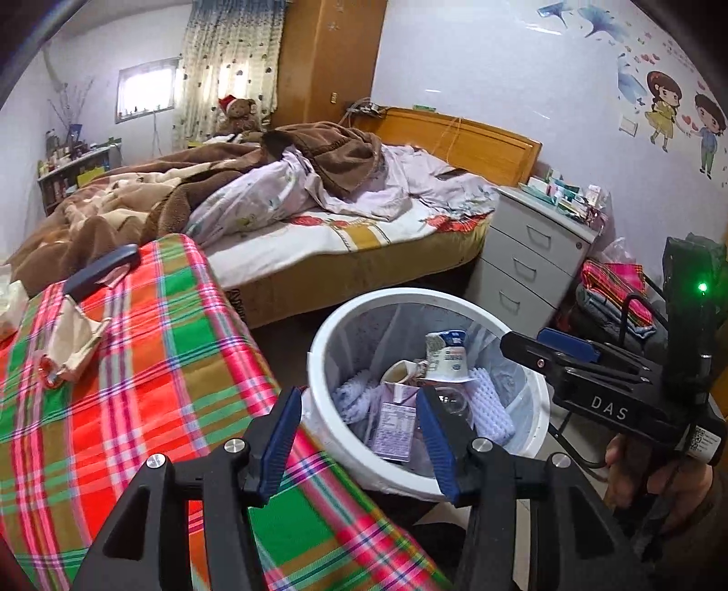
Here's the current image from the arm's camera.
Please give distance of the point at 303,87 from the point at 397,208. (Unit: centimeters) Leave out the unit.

154.4

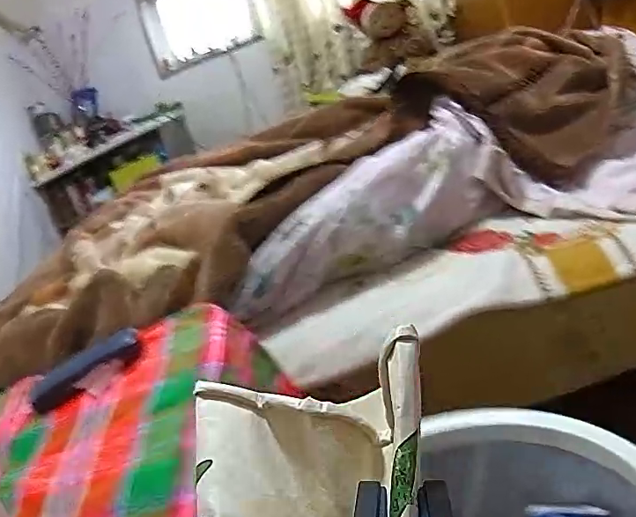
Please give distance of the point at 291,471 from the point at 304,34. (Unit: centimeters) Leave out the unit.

266.2

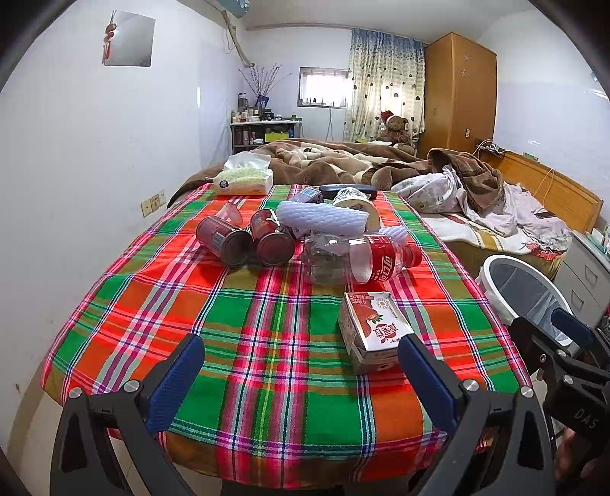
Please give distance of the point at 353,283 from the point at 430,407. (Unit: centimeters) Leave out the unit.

20.1

